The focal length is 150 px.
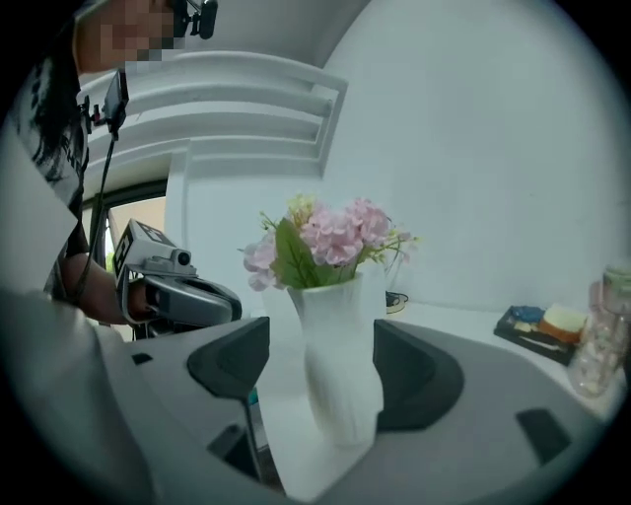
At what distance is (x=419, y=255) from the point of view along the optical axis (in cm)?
49.2

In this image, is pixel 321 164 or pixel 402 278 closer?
pixel 402 278

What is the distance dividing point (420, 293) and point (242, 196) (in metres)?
1.043

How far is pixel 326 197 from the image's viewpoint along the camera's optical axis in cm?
103.7

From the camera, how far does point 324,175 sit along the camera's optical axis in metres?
1.022

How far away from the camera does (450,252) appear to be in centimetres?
39.0

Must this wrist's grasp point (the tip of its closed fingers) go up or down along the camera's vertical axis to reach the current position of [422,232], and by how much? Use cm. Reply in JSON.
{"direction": "up", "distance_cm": 11.3}

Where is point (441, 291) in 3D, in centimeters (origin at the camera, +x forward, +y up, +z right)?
(42.2, -14.7, 42.3)

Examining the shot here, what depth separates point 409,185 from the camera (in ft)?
1.590

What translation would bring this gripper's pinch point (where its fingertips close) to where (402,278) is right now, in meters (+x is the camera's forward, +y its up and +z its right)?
(0.456, -0.069, 0.352)

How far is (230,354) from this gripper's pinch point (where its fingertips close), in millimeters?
64

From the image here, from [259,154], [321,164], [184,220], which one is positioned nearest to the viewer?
[184,220]

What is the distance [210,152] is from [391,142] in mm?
1068

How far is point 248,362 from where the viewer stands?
6.3cm

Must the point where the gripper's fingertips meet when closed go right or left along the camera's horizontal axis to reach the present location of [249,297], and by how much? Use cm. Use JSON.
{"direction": "left", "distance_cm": 38.9}

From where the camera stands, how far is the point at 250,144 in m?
0.875

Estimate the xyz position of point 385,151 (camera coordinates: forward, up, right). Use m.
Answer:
(0.545, 0.422, 0.284)

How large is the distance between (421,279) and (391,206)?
1.030ft

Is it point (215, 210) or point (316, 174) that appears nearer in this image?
point (215, 210)

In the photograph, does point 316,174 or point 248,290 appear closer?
point 248,290

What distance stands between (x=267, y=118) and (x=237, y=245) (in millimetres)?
909

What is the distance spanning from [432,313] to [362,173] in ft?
2.231

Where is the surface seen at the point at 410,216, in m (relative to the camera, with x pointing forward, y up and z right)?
(0.505, 0.123, 0.346)

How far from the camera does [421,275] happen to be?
489 millimetres

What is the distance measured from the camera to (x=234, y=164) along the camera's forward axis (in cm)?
81.8

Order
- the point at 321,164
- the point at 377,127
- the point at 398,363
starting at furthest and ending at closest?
1. the point at 321,164
2. the point at 377,127
3. the point at 398,363

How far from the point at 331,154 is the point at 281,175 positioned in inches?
14.54
